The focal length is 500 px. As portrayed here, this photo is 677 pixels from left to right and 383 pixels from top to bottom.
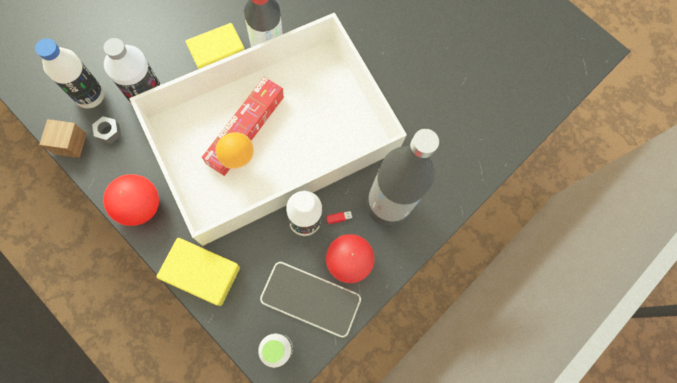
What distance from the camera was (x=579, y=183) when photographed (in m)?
1.383

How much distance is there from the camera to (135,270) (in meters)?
1.447

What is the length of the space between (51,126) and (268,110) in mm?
360

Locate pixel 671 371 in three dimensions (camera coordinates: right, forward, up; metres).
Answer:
(0.964, 1.450, -0.522)

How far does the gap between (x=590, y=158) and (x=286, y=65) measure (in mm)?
1151

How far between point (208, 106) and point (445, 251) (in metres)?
0.891

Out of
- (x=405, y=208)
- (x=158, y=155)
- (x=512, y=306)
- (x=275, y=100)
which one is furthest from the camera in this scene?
(x=512, y=306)

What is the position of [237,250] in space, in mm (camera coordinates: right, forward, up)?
(-169, 838, -100)

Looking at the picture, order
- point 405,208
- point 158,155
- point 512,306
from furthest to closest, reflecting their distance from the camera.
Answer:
point 512,306 → point 158,155 → point 405,208

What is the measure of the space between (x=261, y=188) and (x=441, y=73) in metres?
0.405

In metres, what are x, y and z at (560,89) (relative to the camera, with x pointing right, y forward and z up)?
(0.425, 0.956, 0.194)

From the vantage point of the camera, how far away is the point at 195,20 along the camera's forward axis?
0.955 metres

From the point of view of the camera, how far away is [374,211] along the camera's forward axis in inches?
32.49

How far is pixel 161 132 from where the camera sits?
0.886m

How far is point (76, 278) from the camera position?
143.2 centimetres

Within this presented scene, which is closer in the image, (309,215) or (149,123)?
(309,215)

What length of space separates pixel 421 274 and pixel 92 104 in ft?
3.263

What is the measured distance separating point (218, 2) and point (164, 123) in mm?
267

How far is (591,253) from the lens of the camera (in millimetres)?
818

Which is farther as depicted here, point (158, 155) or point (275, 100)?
point (275, 100)

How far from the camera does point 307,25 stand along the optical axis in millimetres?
879

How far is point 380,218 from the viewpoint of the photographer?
0.828 meters

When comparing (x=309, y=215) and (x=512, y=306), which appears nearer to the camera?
(x=309, y=215)
